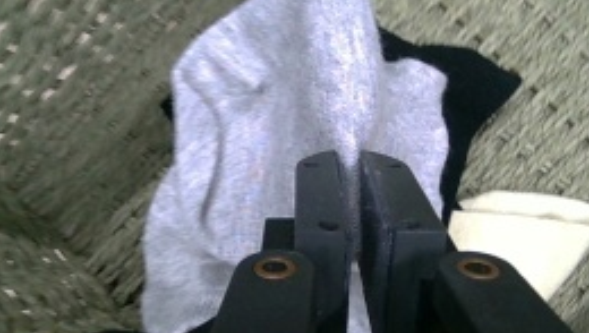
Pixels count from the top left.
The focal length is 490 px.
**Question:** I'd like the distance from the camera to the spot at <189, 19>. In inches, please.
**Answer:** roughly 8.5 inches

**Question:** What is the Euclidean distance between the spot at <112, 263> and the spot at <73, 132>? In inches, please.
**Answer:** roughly 2.3 inches

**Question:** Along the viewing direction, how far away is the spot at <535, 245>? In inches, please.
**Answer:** roughly 7.3 inches

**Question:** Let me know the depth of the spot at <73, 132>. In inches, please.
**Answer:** roughly 8.5 inches

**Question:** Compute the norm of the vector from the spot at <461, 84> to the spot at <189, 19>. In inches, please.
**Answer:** roughly 4.6 inches

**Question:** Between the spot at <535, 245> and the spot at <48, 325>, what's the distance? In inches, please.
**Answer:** roughly 6.9 inches

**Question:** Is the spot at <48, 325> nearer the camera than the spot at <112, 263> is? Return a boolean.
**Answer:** true

